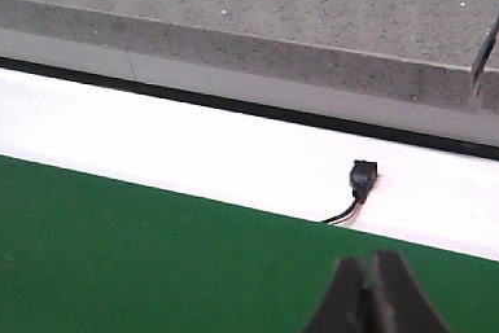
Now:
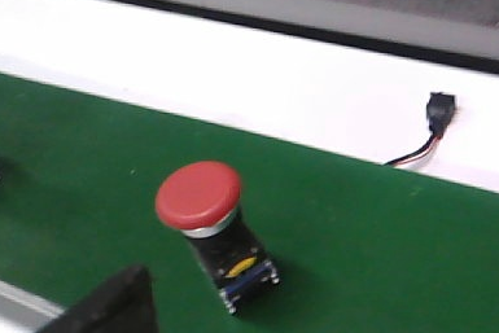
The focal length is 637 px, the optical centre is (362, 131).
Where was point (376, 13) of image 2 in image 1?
[305, 87]
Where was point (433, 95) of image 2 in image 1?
[357, 162]
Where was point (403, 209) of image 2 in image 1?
[330, 262]
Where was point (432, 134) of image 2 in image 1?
[355, 198]
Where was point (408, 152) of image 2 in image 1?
[335, 214]
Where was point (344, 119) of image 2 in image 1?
[273, 185]
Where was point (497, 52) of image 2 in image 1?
[415, 123]
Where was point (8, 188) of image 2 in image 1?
out of view
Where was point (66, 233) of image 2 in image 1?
out of view
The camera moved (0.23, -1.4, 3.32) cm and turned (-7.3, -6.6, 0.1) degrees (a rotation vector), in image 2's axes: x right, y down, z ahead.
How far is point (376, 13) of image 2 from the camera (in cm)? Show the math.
Match in image 1: (305, 87)
Lens distortion: small
With the camera's turn undone = (305, 87) rotated by (7.3, 6.6, -0.1) degrees = (378, 5)
Parallax in y = 5 - 13 = -8 px, too small to triangulate
Estimated depth ~ 53.8 cm
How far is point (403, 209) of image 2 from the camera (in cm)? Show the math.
Match in image 1: (330, 262)
Lens distortion: small
With the camera's turn undone = (330, 262) rotated by (7.3, 6.6, -0.1) degrees = (404, 179)
Parallax in y = 179 - 209 = -30 px
Pixels from centre = 179 - 131 = 48 px
Depth = (focal length * move down - pixels from centre * move ahead) / parallax = (637 * (-1.4) - 48 * 3.32) / (-30) = (-891.8 - 159.36) / (-30) = -1051.16 / (-30) = 35.0 cm
